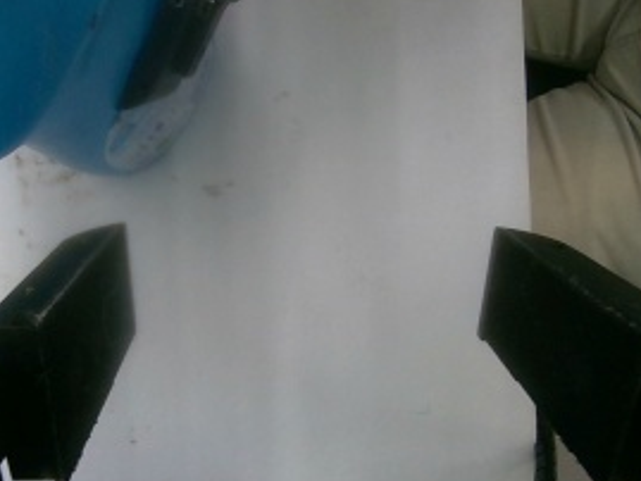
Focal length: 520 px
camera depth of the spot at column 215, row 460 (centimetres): 28.0
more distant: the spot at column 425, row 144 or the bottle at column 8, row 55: spot at column 425, row 144
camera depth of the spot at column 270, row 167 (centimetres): 26.4
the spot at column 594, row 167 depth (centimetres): 40.7
